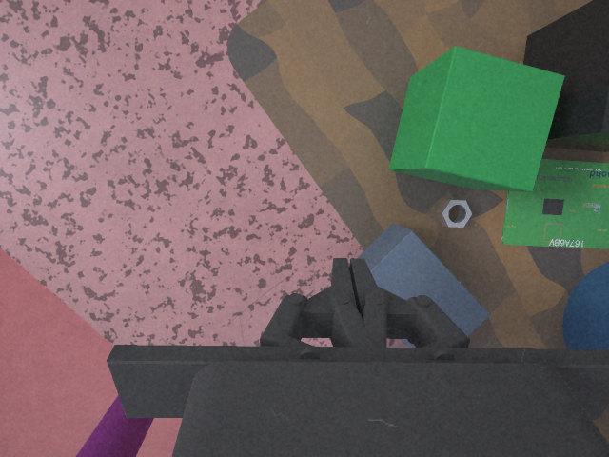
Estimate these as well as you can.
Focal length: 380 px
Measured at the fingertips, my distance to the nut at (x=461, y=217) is 4.4 inches.
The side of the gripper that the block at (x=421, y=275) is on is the right.
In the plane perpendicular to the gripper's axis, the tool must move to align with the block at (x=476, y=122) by 2.4 inches to the right and 1.7 inches up.
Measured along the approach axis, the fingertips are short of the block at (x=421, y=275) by 1.5 inches.
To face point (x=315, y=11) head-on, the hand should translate 0.4 inches to the left and 3.4 inches up.
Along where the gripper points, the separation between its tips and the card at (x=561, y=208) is 3.5 inches.
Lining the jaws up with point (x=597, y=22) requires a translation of 4.6 inches to the right and 3.3 inches up.
